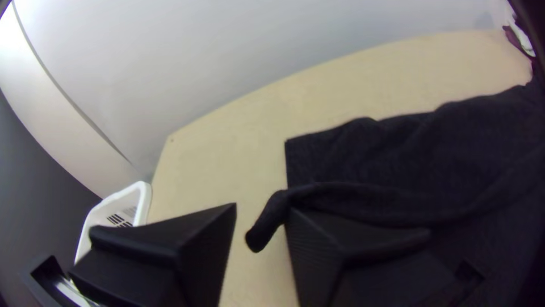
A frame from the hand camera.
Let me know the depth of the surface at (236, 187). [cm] 22.1
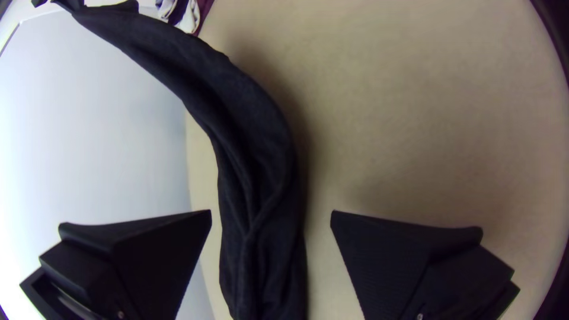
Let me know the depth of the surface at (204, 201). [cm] 39.8
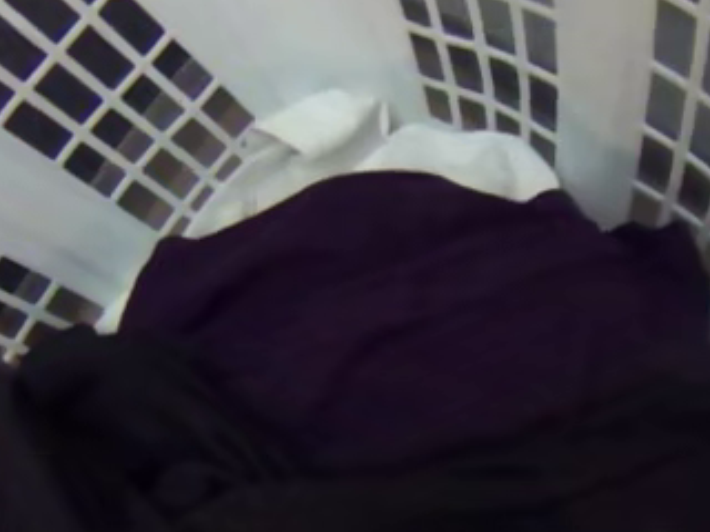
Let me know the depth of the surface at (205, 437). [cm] 23.5
